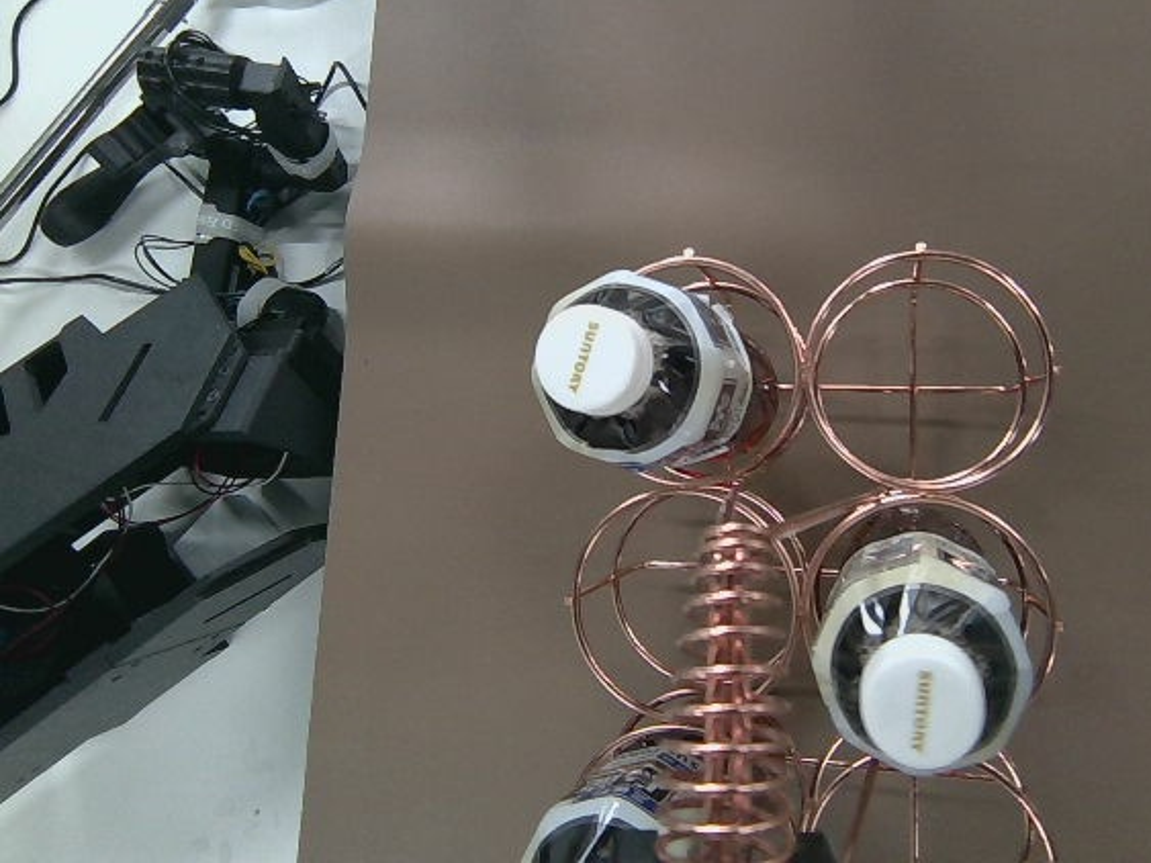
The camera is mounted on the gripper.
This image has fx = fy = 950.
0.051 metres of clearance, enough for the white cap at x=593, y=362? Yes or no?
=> yes
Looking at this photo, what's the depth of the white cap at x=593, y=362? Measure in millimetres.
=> 295
